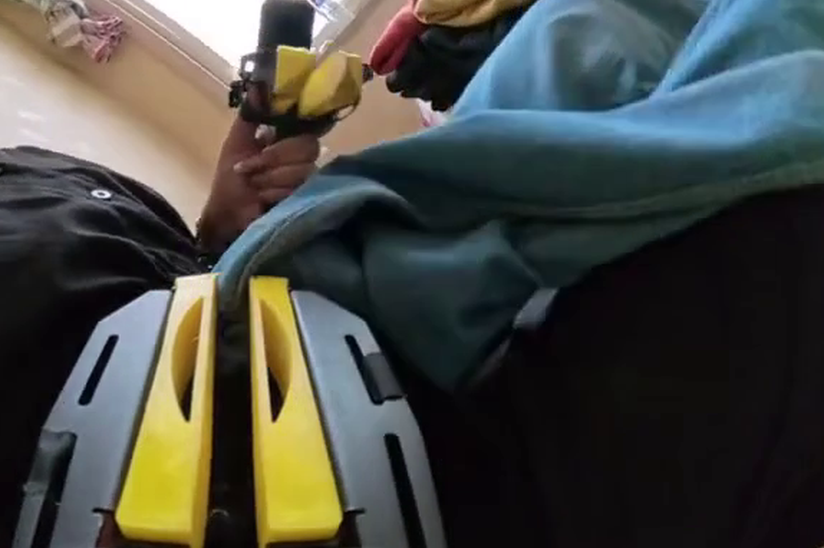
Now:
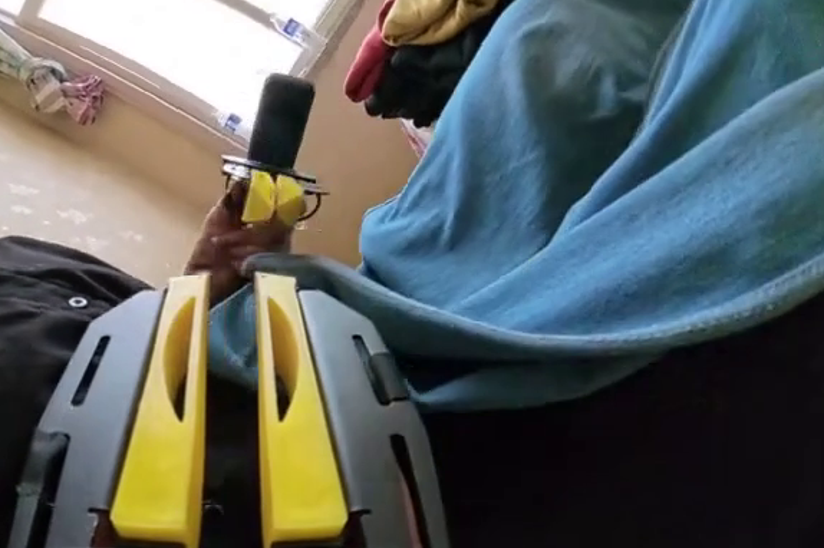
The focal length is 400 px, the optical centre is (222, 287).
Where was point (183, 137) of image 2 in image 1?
[195, 89]
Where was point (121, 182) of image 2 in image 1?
[127, 126]
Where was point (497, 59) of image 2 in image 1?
[529, 39]
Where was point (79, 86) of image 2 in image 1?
[99, 24]
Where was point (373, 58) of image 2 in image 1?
[403, 33]
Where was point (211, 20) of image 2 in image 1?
out of view
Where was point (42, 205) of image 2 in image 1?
[48, 135]
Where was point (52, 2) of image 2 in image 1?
out of view
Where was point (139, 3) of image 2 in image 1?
out of view
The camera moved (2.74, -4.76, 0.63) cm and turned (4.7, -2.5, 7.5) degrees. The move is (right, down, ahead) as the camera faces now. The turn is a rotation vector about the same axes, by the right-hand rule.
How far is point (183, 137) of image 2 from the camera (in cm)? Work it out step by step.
Same point in image 1: (195, 89)
Lens distortion: too large to triangulate
Depth ≈ 166.9 cm
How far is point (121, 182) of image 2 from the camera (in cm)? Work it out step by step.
Same point in image 1: (127, 126)
Lens distortion: too large to triangulate
Depth ≈ 162.0 cm
